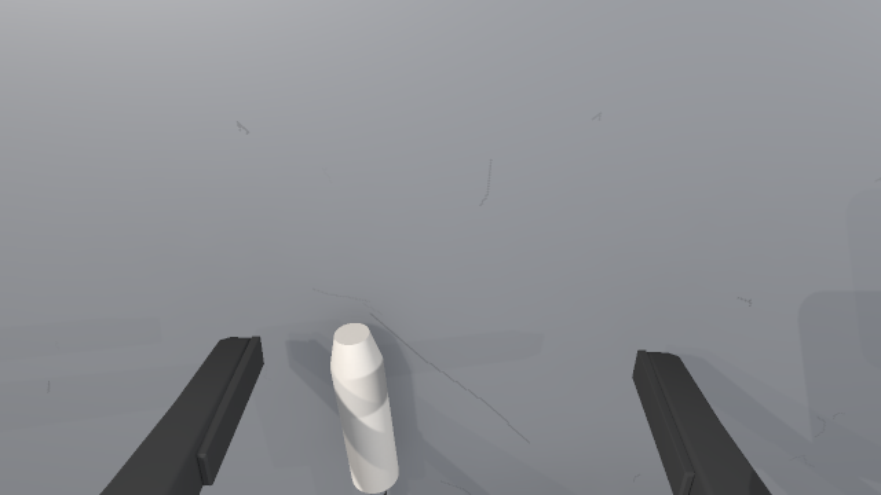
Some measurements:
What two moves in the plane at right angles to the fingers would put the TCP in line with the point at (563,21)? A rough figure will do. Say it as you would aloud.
right: one inch, up: two inches
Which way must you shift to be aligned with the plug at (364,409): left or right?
left
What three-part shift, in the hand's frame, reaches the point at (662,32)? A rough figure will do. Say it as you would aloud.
right: one inch, up: two inches, forward: zero inches
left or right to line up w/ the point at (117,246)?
left
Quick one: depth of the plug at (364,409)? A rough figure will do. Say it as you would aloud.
five inches
